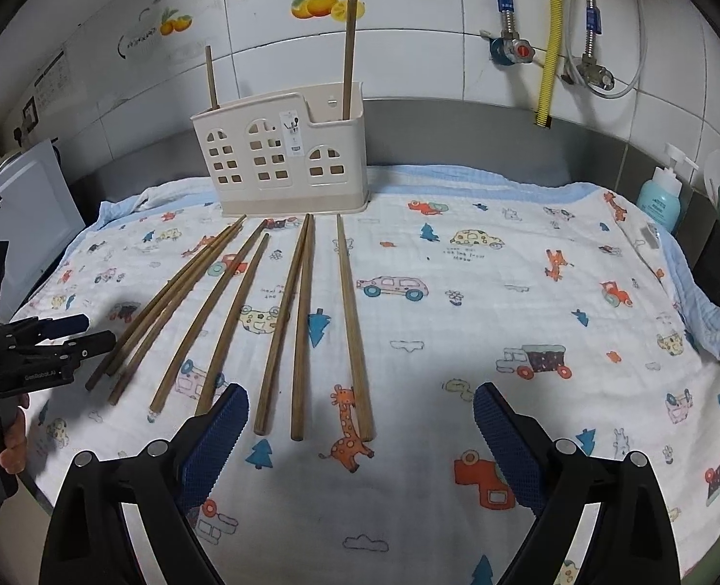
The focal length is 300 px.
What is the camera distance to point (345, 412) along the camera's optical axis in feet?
0.538

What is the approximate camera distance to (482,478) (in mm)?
127

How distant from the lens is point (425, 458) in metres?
0.140

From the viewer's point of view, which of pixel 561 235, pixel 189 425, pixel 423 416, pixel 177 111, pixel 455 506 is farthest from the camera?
pixel 177 111

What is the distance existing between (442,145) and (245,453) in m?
0.423

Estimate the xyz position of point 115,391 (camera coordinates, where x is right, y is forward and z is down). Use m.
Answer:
(-0.202, 0.174, 0.079)

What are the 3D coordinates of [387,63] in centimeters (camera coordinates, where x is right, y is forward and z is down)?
(3.9, 32.3, -31.8)

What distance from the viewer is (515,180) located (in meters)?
0.396

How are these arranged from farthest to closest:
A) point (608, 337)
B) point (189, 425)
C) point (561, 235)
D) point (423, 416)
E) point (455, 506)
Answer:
point (561, 235) → point (608, 337) → point (423, 416) → point (455, 506) → point (189, 425)

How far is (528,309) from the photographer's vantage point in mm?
209

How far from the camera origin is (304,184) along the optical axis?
1.014ft

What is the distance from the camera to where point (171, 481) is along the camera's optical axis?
0.173 ft

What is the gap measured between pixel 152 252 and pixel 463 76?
48.5 cm

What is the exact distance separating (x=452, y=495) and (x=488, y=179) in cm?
40.2

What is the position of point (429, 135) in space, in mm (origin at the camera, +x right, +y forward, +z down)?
(97, 370, -221)

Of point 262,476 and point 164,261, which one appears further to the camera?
point 164,261

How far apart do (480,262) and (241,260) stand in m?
0.227

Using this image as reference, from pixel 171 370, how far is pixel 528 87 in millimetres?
546

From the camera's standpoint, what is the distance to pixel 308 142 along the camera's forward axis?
0.895ft

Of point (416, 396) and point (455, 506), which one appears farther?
point (416, 396)

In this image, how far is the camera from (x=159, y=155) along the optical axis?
15.63 inches

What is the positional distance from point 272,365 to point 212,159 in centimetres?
26.4

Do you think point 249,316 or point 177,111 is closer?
point 249,316
